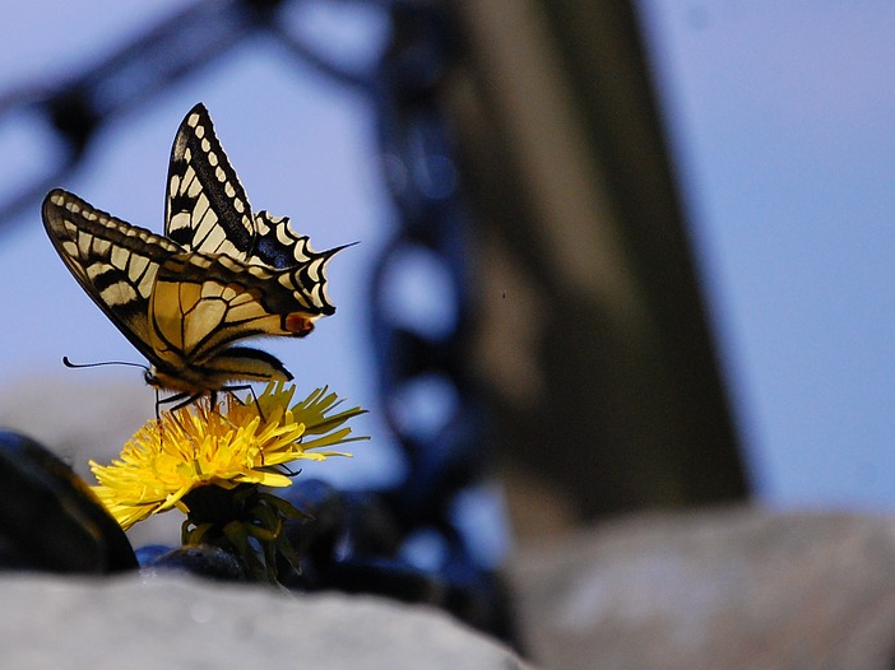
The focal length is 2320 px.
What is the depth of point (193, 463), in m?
0.347
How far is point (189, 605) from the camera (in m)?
0.309
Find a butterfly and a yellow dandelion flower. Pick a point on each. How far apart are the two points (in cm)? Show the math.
Butterfly: pixel (194, 273), depth ≈ 37.6 cm
Yellow dandelion flower: pixel (222, 447), depth ≈ 34.6 cm
Offset in the image plane ≈ 2.7 cm
Depth offset = 37.6 − 34.6 = 3.0 cm
Distance = √(offset in the image plane² + depth offset²) = √(2.7² + 3.0²) = 4.0 cm
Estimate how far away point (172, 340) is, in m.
0.386
